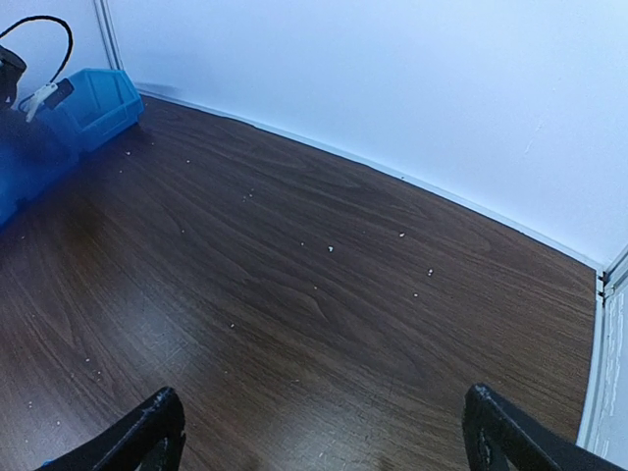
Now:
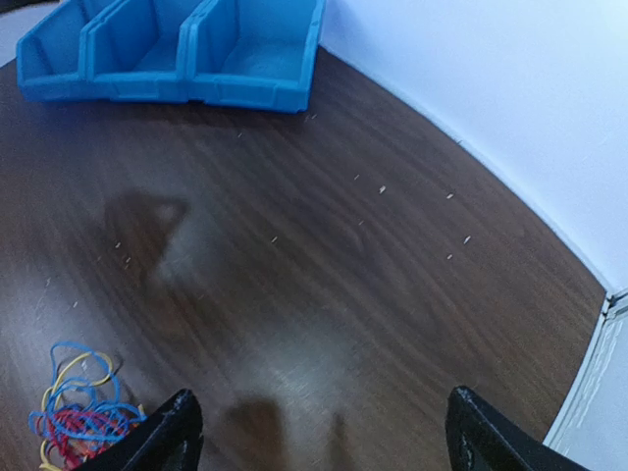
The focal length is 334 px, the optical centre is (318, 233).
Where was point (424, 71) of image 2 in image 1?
[348, 119]
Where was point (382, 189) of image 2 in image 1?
[330, 249]
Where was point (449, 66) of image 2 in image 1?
[370, 107]
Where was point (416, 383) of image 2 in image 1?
[413, 432]
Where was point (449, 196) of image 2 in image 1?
[402, 234]
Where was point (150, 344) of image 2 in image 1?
hidden
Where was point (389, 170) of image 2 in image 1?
[334, 227]
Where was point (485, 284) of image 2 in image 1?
[461, 310]
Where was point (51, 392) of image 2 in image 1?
out of view
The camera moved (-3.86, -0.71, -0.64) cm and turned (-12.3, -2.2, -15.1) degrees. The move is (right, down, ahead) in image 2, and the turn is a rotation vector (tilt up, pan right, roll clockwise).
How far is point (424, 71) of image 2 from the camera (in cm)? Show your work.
Same point in image 1: (348, 119)
Lens distortion: too large to triangulate
Estimated depth ≈ 44.0 cm
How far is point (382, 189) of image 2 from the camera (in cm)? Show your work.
Same point in image 1: (330, 249)
Lens distortion: small
Without the rotation = (330, 249) rotated by (12.3, 2.2, 15.1) degrees = (348, 182)
Shift in x = 348 − 382 = -34 px
Pixels from centre = 348 − 318 = 30 px
Depth = (focal length × move right − pixels from centre × move ahead) ÷ shift = (334 × (-3.86) − 30 × (-0.64)) ÷ (-34) = (-1289.24 − (-19.2)) ÷ (-34) = -1270.04 ÷ (-34) = 37.4 cm
